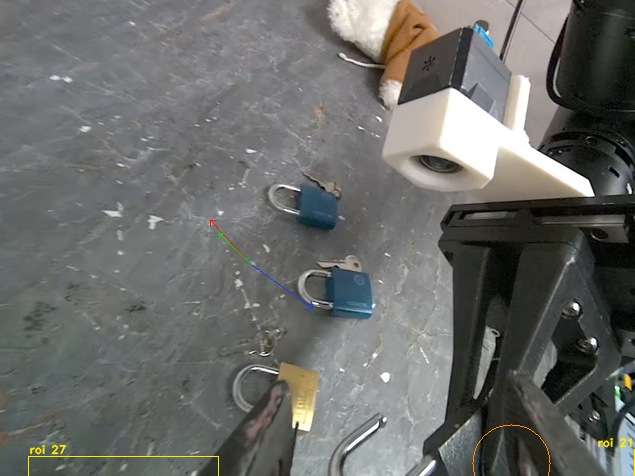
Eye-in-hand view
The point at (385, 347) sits 32.4 centimeters from the camera.
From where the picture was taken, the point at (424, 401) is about 31.0 centimeters away.
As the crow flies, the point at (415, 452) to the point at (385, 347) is 7.1 centimeters.
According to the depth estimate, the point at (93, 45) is 37.9 centimeters from the camera.
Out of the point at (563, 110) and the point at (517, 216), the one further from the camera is the point at (563, 110).
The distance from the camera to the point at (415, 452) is 28.7 centimeters.
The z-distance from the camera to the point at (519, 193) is 15.6 centimeters.
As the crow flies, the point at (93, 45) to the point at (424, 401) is 40.6 centimeters.
